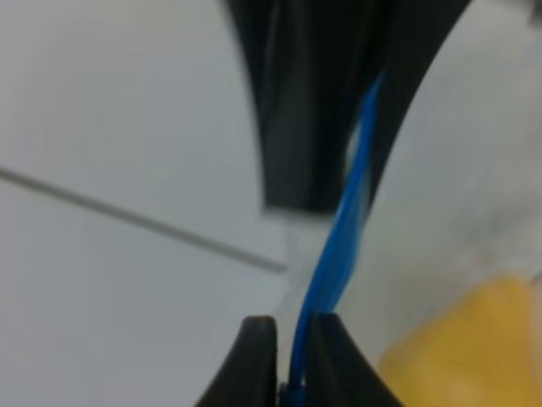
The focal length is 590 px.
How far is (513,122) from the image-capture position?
0.379m

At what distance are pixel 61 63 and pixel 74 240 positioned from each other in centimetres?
14.4

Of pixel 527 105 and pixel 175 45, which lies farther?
pixel 175 45

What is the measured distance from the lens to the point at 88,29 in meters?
0.489

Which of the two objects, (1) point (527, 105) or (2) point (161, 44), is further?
(2) point (161, 44)

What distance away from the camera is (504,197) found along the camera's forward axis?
1.264 ft

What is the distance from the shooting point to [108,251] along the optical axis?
0.490 metres

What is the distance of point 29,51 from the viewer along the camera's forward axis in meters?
0.481

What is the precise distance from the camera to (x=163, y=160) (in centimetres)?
49.8

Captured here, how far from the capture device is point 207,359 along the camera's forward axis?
1.645 ft

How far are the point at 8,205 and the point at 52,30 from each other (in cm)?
14.5

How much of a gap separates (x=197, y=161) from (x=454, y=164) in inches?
8.30

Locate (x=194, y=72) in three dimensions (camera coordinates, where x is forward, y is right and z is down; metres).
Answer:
(0.503, -0.065, -0.111)

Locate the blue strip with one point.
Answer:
(336,252)

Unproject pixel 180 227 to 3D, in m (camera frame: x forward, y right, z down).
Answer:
(0.500, -0.077, 0.021)

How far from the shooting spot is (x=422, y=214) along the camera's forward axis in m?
0.416

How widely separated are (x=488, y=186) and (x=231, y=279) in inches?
8.82
